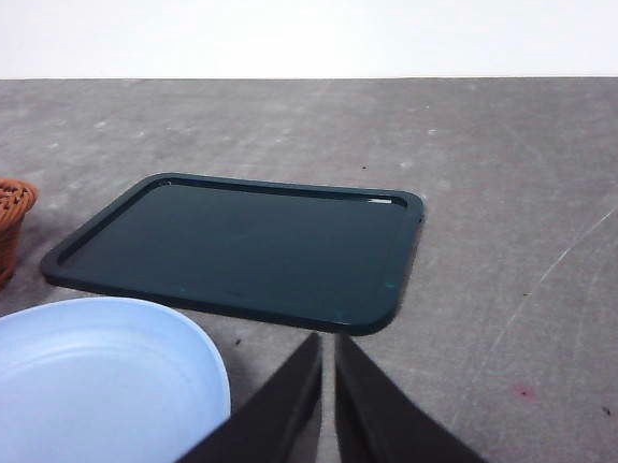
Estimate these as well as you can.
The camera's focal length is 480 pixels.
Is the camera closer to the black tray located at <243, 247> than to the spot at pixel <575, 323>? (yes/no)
no
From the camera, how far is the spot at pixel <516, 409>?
The depth is 23.5 centimeters.
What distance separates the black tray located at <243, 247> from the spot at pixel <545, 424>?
Looks like 22.6 centimeters.
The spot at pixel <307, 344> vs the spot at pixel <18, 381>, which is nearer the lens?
That would be the spot at pixel <307, 344>.
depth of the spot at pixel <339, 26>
Its depth is about 69.1 centimeters.
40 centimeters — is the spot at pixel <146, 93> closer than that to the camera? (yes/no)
no
